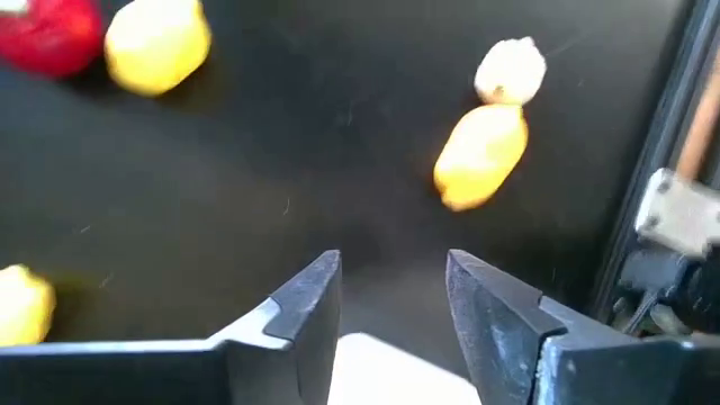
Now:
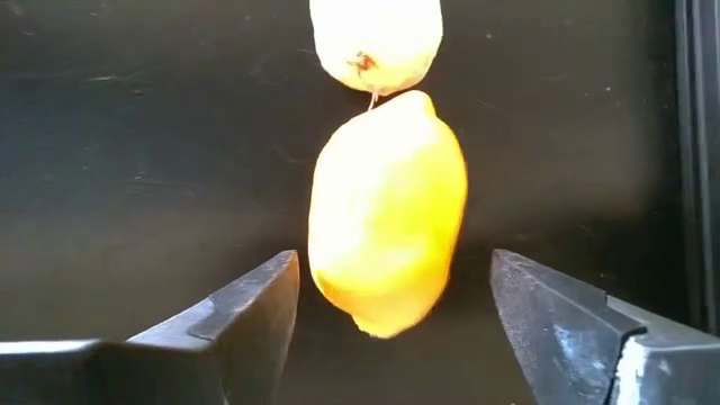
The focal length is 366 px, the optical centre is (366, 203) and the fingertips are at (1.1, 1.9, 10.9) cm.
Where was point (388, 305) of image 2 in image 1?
[468, 183]
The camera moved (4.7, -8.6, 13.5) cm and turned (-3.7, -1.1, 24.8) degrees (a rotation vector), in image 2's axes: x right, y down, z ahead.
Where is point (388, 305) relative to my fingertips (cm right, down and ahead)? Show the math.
In image 1: (468, 183)
Lens distortion: small
Corrected for the turn = (468, 183) rotated by (3.7, 1.1, -24.8) degrees = (453, 117)
Disparity in y = 117 - 305 = -188 px
Pixels from centre = 117 - 203 = -86 px
Depth = (focal length × move down - pixels from centre × move ahead) / disparity = (366 × (-8.6) - (-86) × 13.5) / (-188) = (-3147.6 - (-1161)) / (-188) = -1986.6 / (-188) = 10.6 cm
Right of the camera = (x - centre x) × depth / focal length = (388 - 366) × 10.6 / 366 = 0.6 cm
Down from the camera = (y - centre y) × depth / focal length = (305 - 203) × 10.6 / 366 = 3.0 cm
Offset = (right, down, depth) - fingertips = (0.6, 3.0, 10.6) - (1.1, 1.9, 10.9) = (-0.5, 1.1, -0.3) cm
Between the fingers? yes
